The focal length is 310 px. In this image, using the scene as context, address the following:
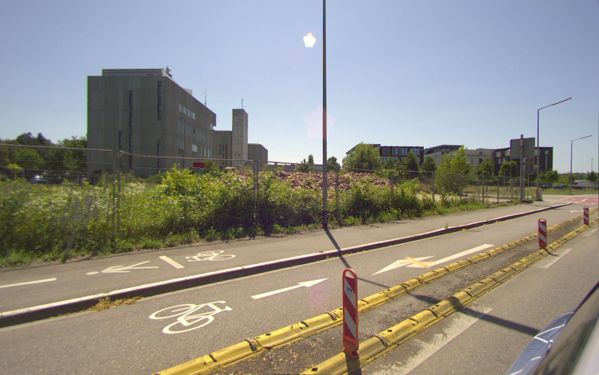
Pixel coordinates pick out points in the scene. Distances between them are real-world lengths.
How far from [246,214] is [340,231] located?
9.40 feet

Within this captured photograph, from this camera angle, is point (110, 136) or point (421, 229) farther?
point (110, 136)

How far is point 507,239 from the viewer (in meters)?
8.83

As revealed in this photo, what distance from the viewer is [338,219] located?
34.9 feet

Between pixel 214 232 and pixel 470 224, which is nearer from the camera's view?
pixel 214 232

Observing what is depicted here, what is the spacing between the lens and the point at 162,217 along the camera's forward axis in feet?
23.8

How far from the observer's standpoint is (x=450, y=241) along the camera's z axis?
8578 mm

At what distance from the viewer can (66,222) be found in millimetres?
6161

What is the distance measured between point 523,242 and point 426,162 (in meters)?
62.4

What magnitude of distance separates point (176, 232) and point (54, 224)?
2.29m

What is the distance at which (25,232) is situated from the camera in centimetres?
571

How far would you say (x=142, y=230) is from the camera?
7014mm

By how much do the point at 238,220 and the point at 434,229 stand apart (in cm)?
633

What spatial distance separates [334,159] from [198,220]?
59.4 meters

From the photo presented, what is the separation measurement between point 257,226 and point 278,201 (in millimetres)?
1252

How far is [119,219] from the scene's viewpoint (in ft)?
21.8

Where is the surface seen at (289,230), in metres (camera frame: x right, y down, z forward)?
(-0.16, 1.26, 8.80)

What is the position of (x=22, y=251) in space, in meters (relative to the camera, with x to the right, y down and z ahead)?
(-4.97, 1.17, 5.64)

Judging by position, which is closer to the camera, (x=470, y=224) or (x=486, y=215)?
(x=470, y=224)

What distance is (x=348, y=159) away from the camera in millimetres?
60930

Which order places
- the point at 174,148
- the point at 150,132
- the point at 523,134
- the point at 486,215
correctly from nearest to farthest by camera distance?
the point at 486,215 → the point at 523,134 → the point at 150,132 → the point at 174,148

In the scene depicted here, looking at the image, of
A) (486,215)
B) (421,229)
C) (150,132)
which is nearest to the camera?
(421,229)

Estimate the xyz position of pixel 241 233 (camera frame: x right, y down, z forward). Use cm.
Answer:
(-140, 123, 797)
